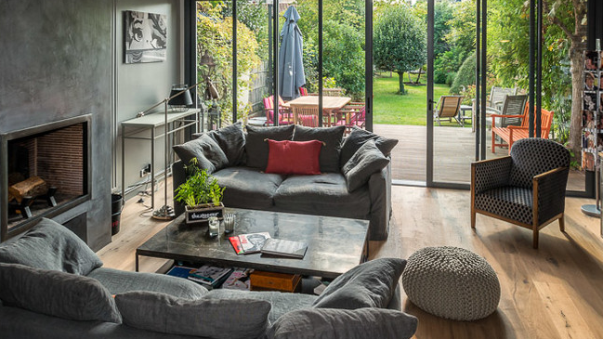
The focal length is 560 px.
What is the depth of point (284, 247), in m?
3.359
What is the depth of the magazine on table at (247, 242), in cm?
347.5
